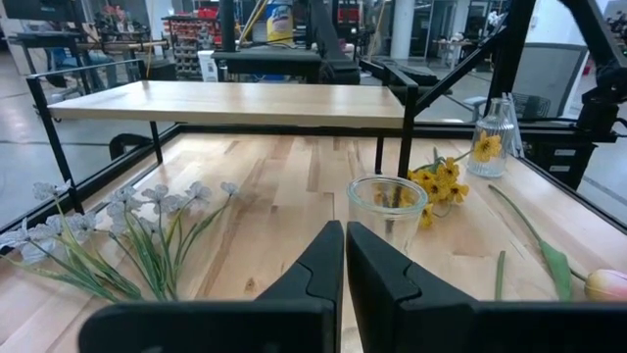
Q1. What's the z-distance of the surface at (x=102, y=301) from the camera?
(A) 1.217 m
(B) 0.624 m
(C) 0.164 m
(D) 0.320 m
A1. (D) 0.320 m

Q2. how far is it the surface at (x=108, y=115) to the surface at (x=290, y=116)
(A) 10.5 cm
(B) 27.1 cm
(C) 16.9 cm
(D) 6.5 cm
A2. (B) 27.1 cm

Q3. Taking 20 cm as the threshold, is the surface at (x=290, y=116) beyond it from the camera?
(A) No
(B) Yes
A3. (B) Yes

